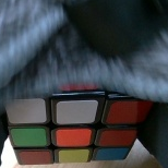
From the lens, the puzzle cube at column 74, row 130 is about 116 millimeters away.
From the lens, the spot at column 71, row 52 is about 70 millimeters away.
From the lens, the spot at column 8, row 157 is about 200 millimeters away.
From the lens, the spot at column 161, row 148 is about 106 millimeters away.
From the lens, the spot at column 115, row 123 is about 118 millimeters away.
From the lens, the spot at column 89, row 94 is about 105 millimeters away.
